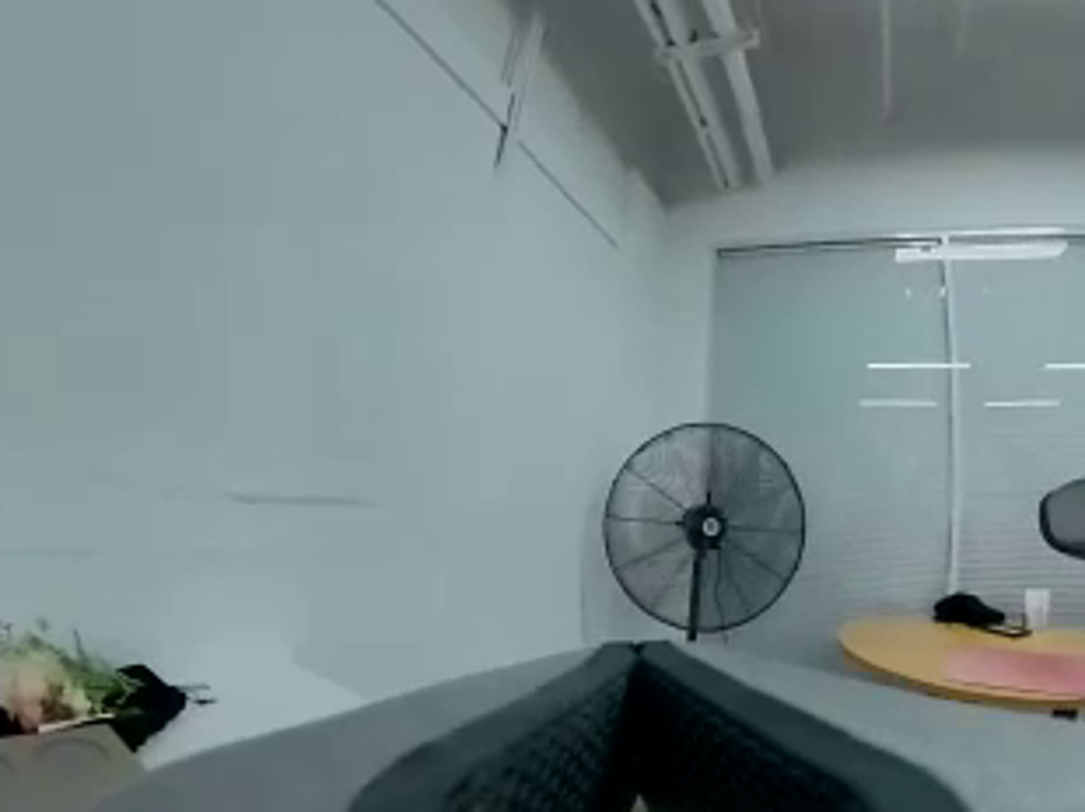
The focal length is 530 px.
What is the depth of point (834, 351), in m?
2.325
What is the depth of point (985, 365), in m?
2.056
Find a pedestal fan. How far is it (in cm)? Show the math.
Pixel: (701, 512)
Edge pixels: (659, 436), (749, 617)
Apparent size = sqrt((749 - 659)**2 + (617 - 436)**2) = 202 px
Real size ~ 83.3 cm
Depth = focal length * real size / apparent size = 530 * 83.3 / 202 = 218.6 cm
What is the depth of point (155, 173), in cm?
63.5
